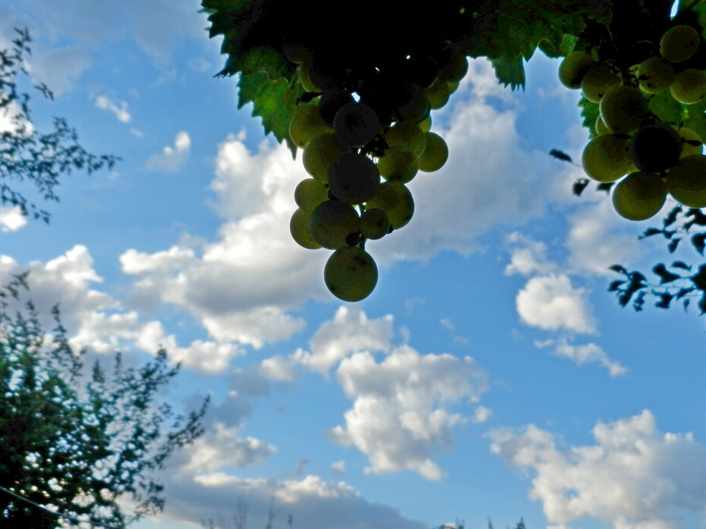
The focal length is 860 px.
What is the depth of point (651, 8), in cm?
30.2
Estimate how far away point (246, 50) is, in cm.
28.4
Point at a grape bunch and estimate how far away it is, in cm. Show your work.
Position in the image: (365, 149)
Edges: (329, 288), (391, 48)
Apparent size = √((391 − 329)² + (288 − 48)²) = 248 px
Real size ≈ 8.2 cm
Depth = focal length × real size / apparent size = 860 × 8.2 / 248 = 28.4 cm
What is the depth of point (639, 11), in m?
0.301
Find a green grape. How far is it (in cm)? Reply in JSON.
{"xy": [697, 181], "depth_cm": 28.9}
